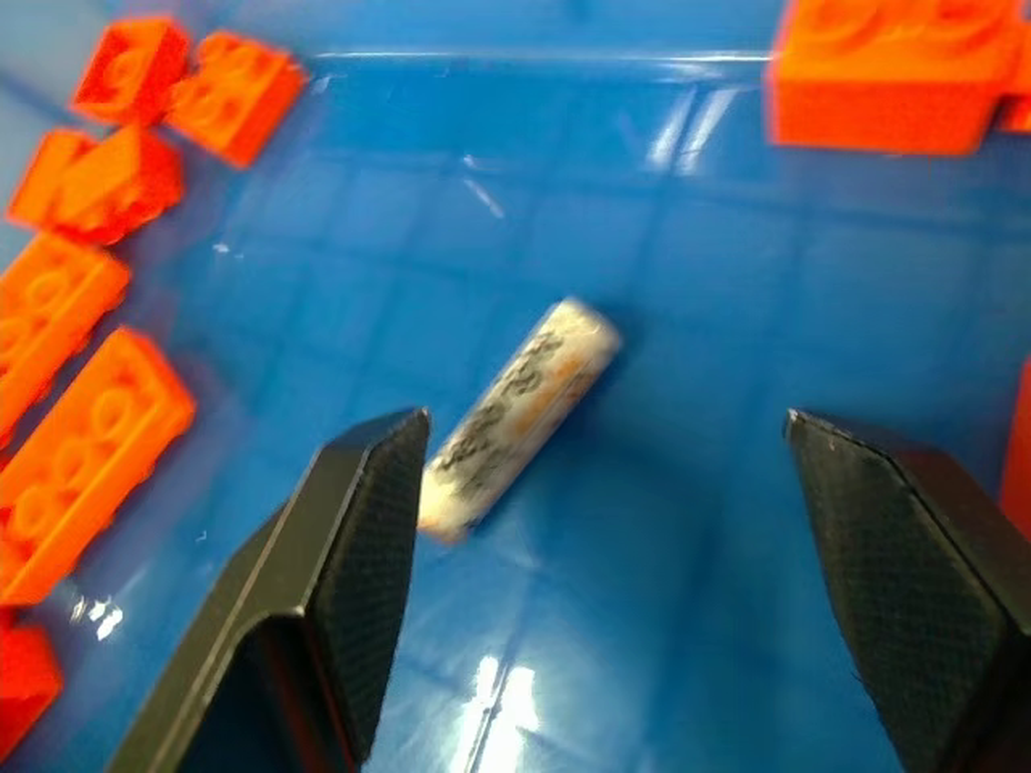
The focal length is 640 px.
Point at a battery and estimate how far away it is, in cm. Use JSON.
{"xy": [519, 414], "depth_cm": 11.3}
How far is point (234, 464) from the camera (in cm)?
15.2
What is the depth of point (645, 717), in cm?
10.1
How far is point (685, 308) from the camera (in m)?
0.119
